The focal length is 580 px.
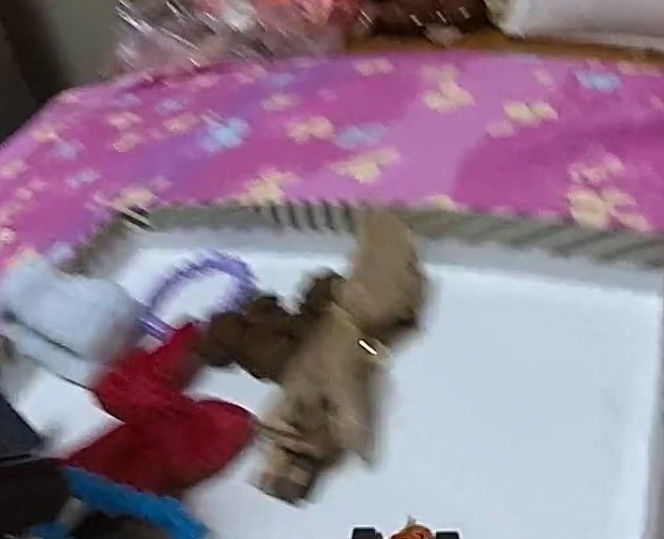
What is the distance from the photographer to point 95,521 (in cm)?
20.3

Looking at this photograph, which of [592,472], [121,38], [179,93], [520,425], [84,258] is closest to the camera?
[592,472]

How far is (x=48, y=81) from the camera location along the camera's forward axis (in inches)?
62.76

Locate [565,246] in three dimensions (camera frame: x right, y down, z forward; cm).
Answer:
(10.5, -1.4, 24.8)

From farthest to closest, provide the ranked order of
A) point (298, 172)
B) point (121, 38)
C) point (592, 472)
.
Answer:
1. point (121, 38)
2. point (298, 172)
3. point (592, 472)

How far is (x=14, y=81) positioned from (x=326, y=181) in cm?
130.1

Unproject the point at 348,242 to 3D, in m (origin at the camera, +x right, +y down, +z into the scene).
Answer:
(0.008, -0.014, 0.303)

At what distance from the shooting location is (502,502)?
0.587 ft

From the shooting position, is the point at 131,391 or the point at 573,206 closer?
the point at 131,391

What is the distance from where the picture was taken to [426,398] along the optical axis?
22.4cm

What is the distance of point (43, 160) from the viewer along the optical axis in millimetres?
647

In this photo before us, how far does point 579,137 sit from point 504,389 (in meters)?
0.216

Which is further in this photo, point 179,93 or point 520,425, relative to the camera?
point 179,93

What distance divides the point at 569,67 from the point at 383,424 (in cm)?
42.7

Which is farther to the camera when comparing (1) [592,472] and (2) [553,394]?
(2) [553,394]

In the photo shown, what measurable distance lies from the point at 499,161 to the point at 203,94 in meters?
0.448

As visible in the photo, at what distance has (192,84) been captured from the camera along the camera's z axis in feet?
2.429

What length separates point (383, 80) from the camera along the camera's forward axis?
560 millimetres

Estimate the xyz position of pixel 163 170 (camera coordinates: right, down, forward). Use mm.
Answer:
(-153, -95, 508)

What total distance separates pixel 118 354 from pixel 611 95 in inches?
16.19

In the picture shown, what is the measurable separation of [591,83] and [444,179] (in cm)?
21.6

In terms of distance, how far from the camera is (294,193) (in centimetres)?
37.9

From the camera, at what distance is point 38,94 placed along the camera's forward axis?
1.574 metres
